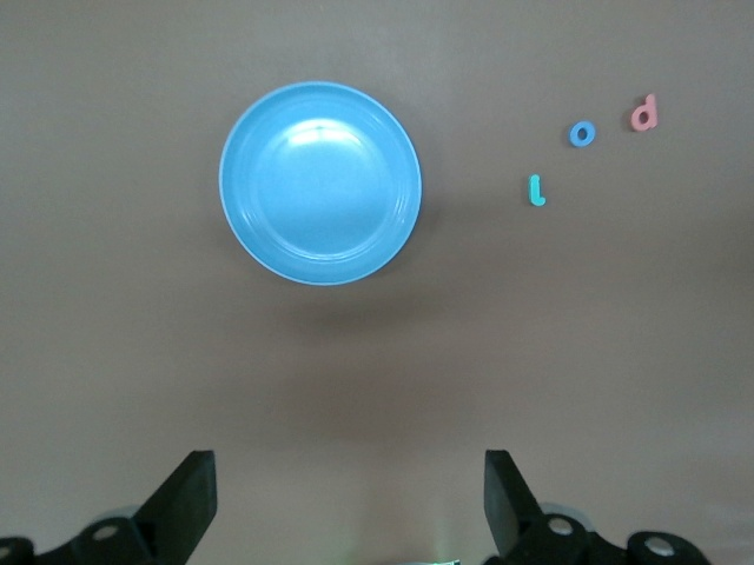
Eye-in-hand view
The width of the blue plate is 20 cm.
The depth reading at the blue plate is 46 cm.
